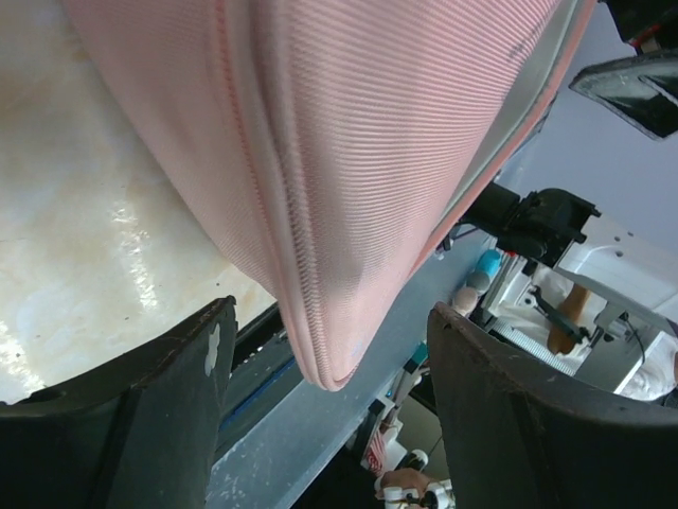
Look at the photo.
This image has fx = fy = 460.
Q: what's the real distance the spot at column 234, row 457 to the spot at column 616, row 364
1: 70 cm 2: 103 cm 3: 48 cm
A: 2
Q: Depth of the spot at column 616, row 364 from the viewer?
1: 51 cm 2: 112 cm
A: 2
Q: Would you say the spot at column 234, row 457 sits under 28 cm away from the camera?
1: No 2: Yes
A: 1
Q: How far back from the lens is the spot at column 77, row 168?
1: 17 cm 2: 8 cm
A: 1
Q: What's the camera's distance to the spot at column 664, row 74?
1: 44 cm 2: 26 cm 3: 73 cm 4: 15 cm
A: 2
